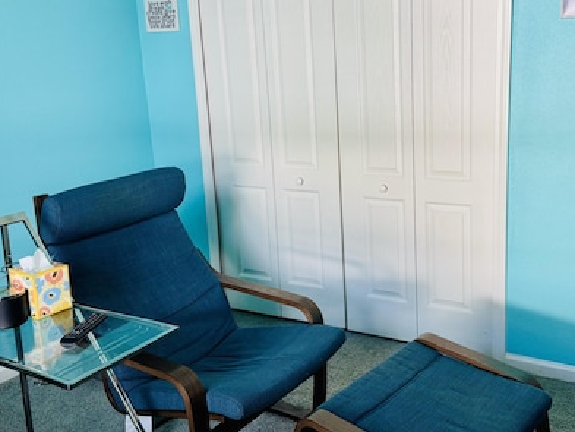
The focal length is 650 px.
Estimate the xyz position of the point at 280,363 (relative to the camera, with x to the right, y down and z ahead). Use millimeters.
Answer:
(-20, 468, 2103)

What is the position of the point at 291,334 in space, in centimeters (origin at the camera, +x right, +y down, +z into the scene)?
(2, 42, 233)

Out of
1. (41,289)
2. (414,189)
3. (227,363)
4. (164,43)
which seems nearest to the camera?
(41,289)

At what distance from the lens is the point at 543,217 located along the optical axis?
2.48 m

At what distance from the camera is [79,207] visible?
2.18m

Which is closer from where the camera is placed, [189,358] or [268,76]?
[189,358]

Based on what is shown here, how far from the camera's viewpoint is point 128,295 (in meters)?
2.33

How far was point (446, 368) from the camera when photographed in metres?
2.04

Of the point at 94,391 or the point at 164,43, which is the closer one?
the point at 94,391

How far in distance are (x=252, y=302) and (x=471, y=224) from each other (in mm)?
1314

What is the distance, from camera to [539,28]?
2316mm

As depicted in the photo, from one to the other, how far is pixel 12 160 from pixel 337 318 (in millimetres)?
1626

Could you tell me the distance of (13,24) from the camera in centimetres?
283

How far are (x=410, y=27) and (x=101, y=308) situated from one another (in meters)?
1.60

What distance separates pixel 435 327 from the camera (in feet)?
9.49

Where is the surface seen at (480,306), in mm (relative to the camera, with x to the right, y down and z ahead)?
(824, 387, 2738)

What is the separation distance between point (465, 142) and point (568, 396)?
1.07m

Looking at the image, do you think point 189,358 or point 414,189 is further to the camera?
point 414,189

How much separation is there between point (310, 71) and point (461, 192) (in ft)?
2.88

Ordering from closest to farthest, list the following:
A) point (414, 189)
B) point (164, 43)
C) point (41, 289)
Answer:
point (41, 289)
point (414, 189)
point (164, 43)

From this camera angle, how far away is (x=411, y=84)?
2681mm

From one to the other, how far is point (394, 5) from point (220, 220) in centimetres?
144

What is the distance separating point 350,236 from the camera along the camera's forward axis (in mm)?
3046
